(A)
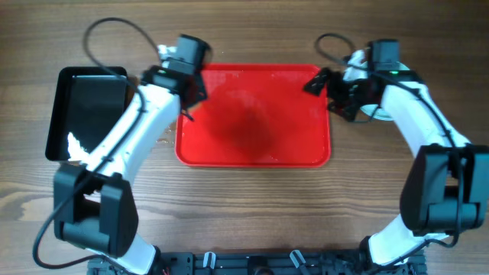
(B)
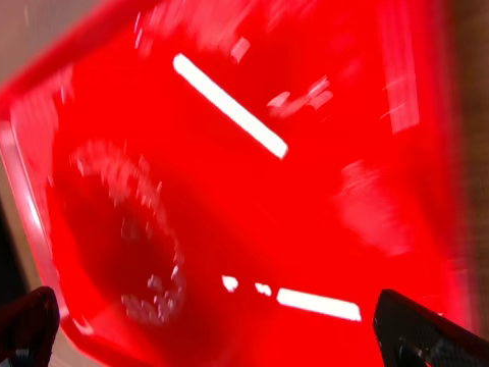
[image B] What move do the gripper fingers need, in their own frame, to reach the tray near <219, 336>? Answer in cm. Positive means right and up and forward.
[+0.2, -12.4, +9.4]
